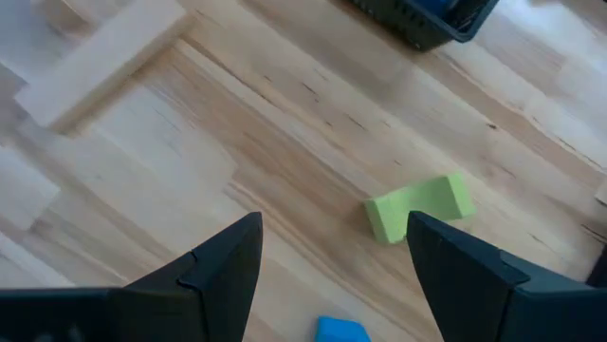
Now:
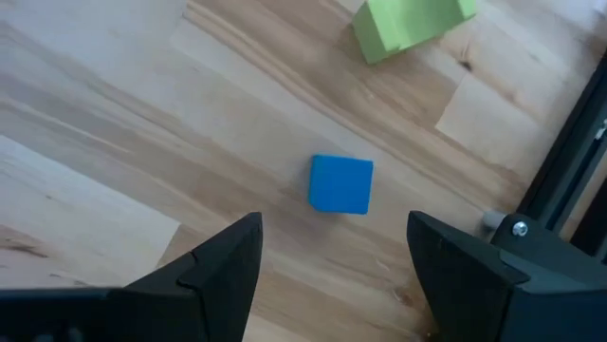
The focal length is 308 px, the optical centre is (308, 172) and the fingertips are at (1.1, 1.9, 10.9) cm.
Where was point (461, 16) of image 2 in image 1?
[459, 214]
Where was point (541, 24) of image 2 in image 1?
[545, 212]
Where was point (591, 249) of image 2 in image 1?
out of view
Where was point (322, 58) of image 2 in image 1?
[334, 230]
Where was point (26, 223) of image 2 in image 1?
out of view
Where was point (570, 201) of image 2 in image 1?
out of view
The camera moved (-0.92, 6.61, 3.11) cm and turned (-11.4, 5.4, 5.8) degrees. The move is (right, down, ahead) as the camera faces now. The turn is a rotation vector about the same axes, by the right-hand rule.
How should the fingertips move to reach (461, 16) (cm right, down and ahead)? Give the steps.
In image 1: (459, 214)
Lens distortion: small
Corrected for the turn = (459, 214) rotated by (11.4, -5.4, -5.8) degrees = (424, 139)
Shift in y = 139 - 16 = 123 px
Pixels from centre = 139 - 172 = -33 px
Depth = (focal length * move down - pixels from centre * move ahead) / shift = (308 * 6.61 - (-33) * 3.11) / 123 = (2035.88 - (-102.63)) / 123 = 2138.51 / 123 = 17.4 cm
Right of the camera: about 8.8 cm
Down from the camera: about -8.9 cm
Offset = (right, down, depth) - fingertips = (8.8, -8.9, 17.4) - (1.1, 1.9, 10.9) = (7.7, -10.8, 6.5) cm
Between the fingers? no
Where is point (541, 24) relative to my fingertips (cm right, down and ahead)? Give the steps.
In image 1: (545, 212)
Lens distortion: small
Corrected for the turn = (545, 212) rotated by (11.4, -5.4, -5.8) degrees = (502, 129)
Shift in y = 129 - 24 = 105 px
Pixels from centre = 129 - 172 = -43 px
Depth = (focal length * move down - pixels from centre * move ahead) / shift = (308 * 6.61 - (-43) * 3.11) / 105 = (2035.88 - (-133.73)) / 105 = 2169.61 / 105 = 20.7 cm
Right of the camera: about 15.9 cm
Down from the camera: about -10.1 cm
Offset = (right, down, depth) - fingertips = (15.9, -10.1, 20.7) - (1.1, 1.9, 10.9) = (14.8, -12.0, 9.8) cm
Between the fingers? no
